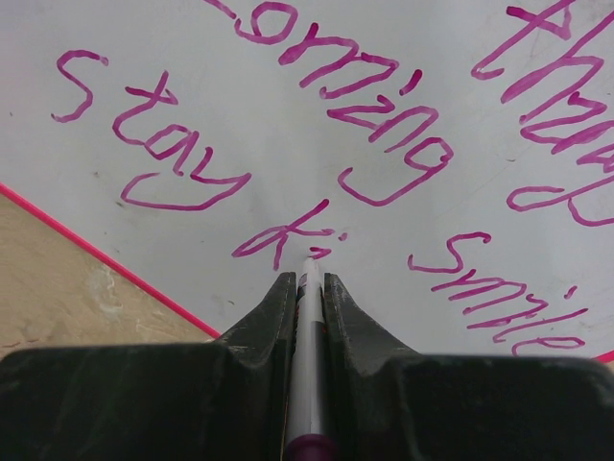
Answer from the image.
The distance from the camera to the spot at pixel (431, 76) is 13 centimeters.
The distance from the camera to the spot at pixel (554, 212) is 15 centimeters.
The distance from the camera to the spot at pixel (230, 356) is 3 centimeters.
The distance from the camera to the spot at pixel (244, 297) is 20 centimeters.
The distance from the camera to the spot at pixel (105, 351) is 3 centimeters.
The distance from the camera to the spot at pixel (471, 214) is 15 centimeters.
